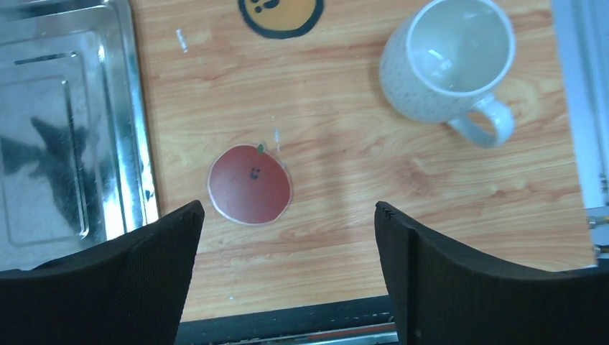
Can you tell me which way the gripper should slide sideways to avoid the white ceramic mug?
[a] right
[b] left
[b] left
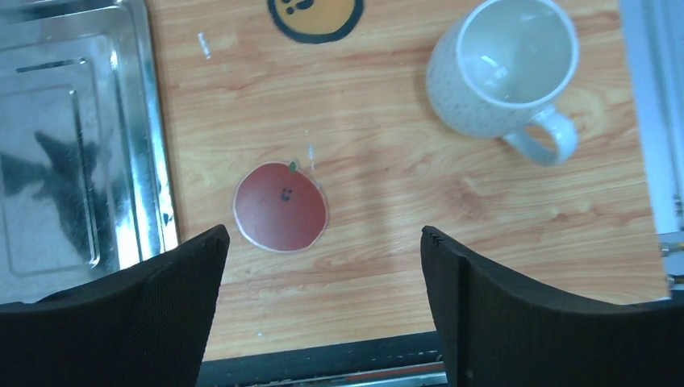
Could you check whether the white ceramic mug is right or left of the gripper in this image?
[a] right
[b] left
[a] right
